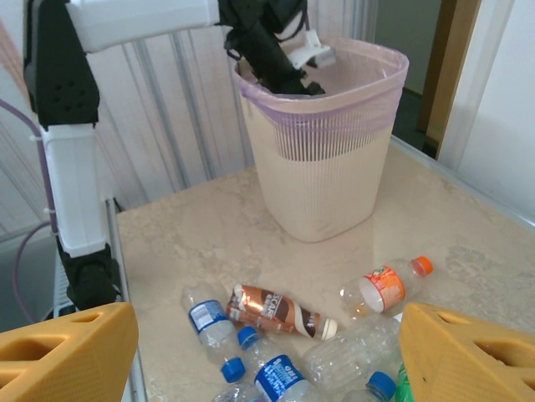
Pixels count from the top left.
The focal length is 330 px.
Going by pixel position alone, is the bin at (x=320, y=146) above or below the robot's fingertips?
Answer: above
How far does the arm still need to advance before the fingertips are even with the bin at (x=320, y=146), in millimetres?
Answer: about 402 millimetres
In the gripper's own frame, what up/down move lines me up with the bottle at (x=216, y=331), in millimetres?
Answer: down by 304 millimetres
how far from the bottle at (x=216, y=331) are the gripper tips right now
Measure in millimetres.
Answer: about 408 millimetres
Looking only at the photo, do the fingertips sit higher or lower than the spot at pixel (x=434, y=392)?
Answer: higher
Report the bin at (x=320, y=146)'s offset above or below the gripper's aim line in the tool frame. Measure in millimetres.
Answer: down by 78 millimetres
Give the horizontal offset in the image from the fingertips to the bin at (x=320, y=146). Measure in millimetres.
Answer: right by 76 millimetres
